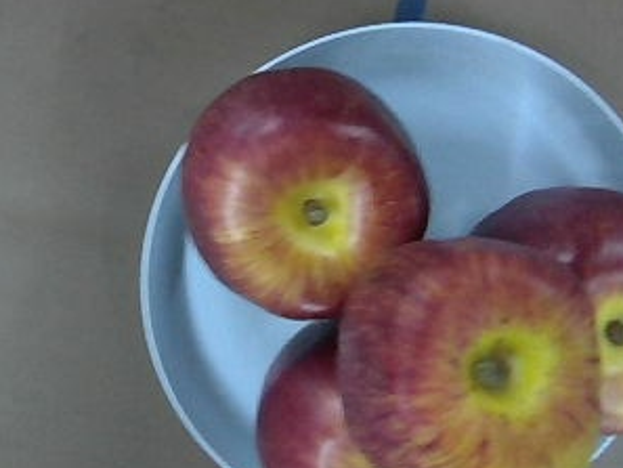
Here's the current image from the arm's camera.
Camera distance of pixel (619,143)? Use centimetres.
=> 34.1 centimetres
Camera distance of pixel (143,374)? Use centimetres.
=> 36.0 centimetres
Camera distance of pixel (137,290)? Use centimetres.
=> 35.3 centimetres
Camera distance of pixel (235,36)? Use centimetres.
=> 33.7 centimetres
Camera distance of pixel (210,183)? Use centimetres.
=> 28.1 centimetres
